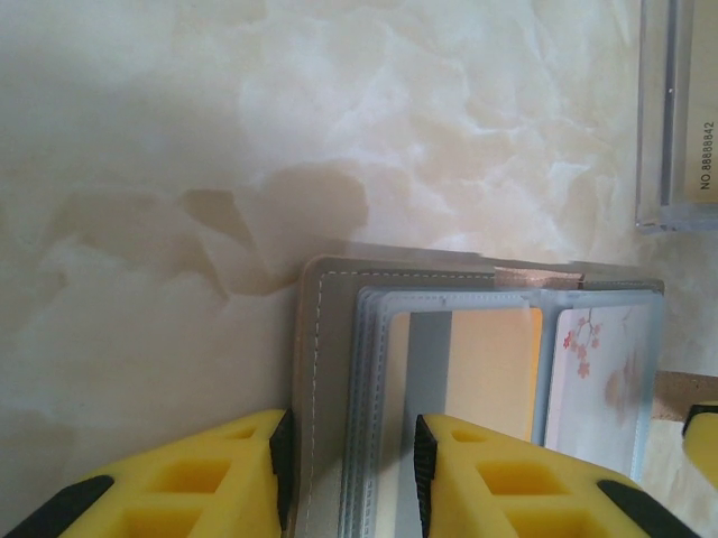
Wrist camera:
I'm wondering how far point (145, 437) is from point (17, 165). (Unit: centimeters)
~5.0 cm.

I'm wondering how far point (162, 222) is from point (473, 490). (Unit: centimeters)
~6.6 cm.

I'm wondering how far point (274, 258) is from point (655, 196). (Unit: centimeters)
~16.2 cm.

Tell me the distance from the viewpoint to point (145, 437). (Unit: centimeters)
~8.0 cm.

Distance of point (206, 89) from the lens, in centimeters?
~8.0 cm.

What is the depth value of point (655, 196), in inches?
~6.8 in.

